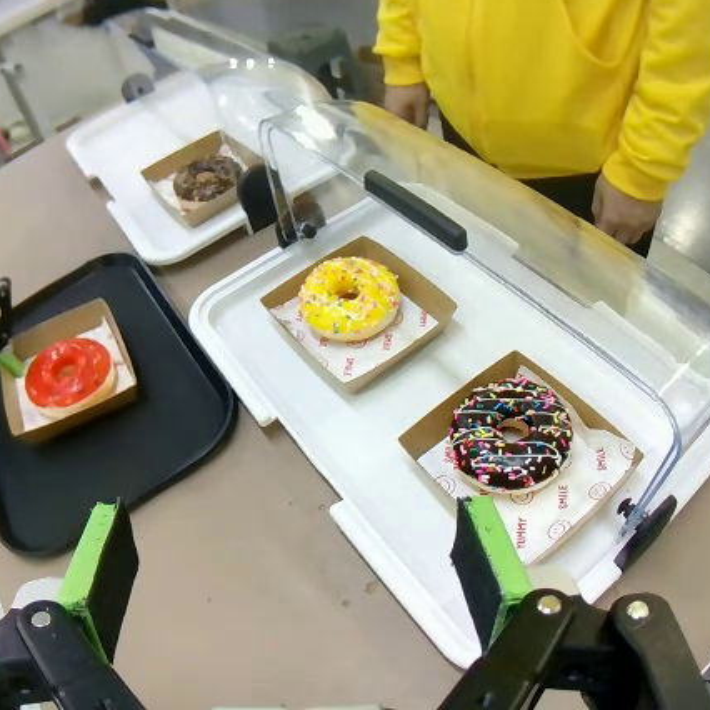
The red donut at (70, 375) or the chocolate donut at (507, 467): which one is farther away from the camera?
The red donut, I'd say.

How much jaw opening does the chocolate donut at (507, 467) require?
Looks like 9.3 cm.

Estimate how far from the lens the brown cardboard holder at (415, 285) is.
Close to 59.0 cm.

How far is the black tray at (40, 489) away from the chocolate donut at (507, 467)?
roughly 47.5 cm

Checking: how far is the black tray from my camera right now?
Depth: 59.2 cm.

